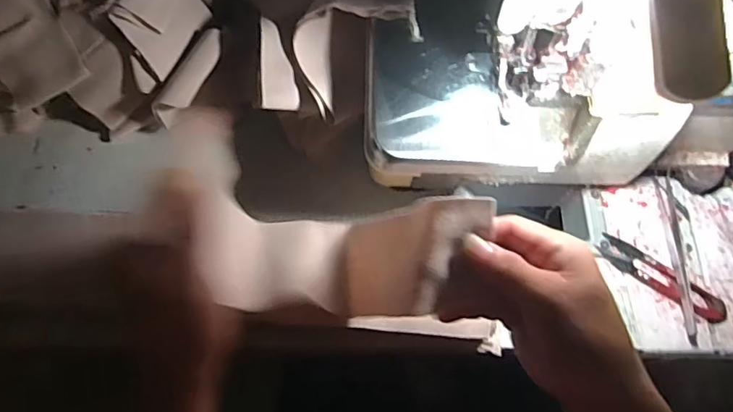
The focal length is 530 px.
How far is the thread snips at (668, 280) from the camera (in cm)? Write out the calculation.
Opposite edges: (598, 242), (726, 318)
Real span across the line of sight ~ 12.0 cm
Apparent span = sqrt((726 - 598)**2 + (318 - 242)**2) = 149 px
Distance = focal length * real span / apparent span = 530 * 12.0 / 149 = 42.7 cm
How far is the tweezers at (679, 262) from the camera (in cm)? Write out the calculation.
Opposite edges: (661, 177), (697, 347)
Real span across the line of sight ~ 14.1 cm
Apparent span = sqrt((697 - 661)**2 + (347 - 177)**2) = 174 px
Distance = focal length * real span / apparent span = 530 * 14.1 / 174 = 42.9 cm
